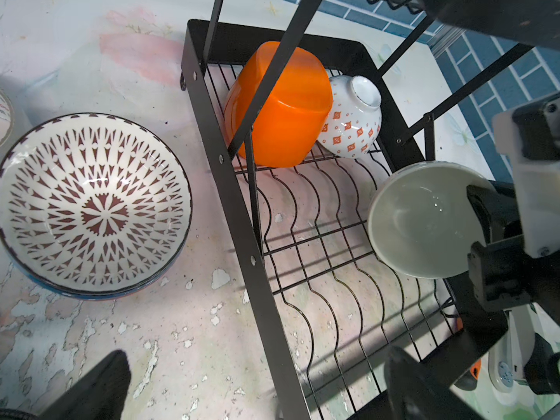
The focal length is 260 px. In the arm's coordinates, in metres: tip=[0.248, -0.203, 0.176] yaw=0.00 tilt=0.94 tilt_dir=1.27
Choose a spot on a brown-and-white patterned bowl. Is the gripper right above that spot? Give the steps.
Brown-and-white patterned bowl: at (90, 206)
Spot straight below the gripper: (179, 344)
Error right in the image ≈ -0.086 m
Error up in the image ≈ 0.094 m
Image right, in the arm's axes = (cos(yaw), sin(yaw)) = (cos(0.00), sin(0.00)) = (1.000, 0.000)
Image up, in the arm's axes = (-sin(yaw), cos(yaw)) = (0.000, 1.000)
Move = error right × image right + error up × image up = -0.086 × (1.000, 0.000) + 0.094 × (0.000, 1.000) = (-0.086, 0.094) m
New position = tip + move = (0.248, -0.203) + (-0.086, 0.094) = (0.162, -0.109) m
Length of the move = √((-0.086)² + 0.094²) = 0.127 m
Lined up (within 0.02 m)? 0.127 ≥ 0.02, so no
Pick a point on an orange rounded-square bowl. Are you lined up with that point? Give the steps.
Orange rounded-square bowl: at (284, 115)
Spot straight below the gripper: (179, 344)
Error right in the image ≈ 0.065 m
Error up in the image ≈ 0.188 m
Image right, in the arm's axes = (cos(yaw), sin(yaw)) = (cos(0.00), sin(0.00)) = (1.000, 0.000)
Image up, in the arm's axes = (-sin(yaw), cos(yaw)) = (0.000, 1.000)
Move = error right × image right + error up × image up = 0.065 × (1.000, 0.000) + 0.188 × (0.000, 1.000) = (0.065, 0.188) m
New position = tip + move = (0.248, -0.203) + (0.065, 0.188) = (0.313, -0.015) m
Length of the move = √(0.065² + 0.188²) = 0.199 m
Lined up (within 0.02 m)? 0.199 ≥ 0.02, so no
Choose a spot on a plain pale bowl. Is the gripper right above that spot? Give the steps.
Plain pale bowl: at (420, 220)
Spot straight below the gripper: (179, 344)
Error right in the image ≈ 0.240 m
Error up in the image ≈ 0.115 m
Image right, in the arm's axes = (cos(yaw), sin(yaw)) = (cos(0.00), sin(0.00)) = (1.000, 0.000)
Image up, in the arm's axes = (-sin(yaw), cos(yaw)) = (0.000, 1.000)
Move = error right × image right + error up × image up = 0.240 × (1.000, 0.000) + 0.115 × (0.000, 1.000) = (0.240, 0.115) m
New position = tip + move = (0.248, -0.203) + (0.240, 0.115) = (0.488, -0.088) m
Length of the move = √(0.240² + 0.115²) = 0.266 m
Lined up (within 0.02 m)? 0.266 ≥ 0.02, so no
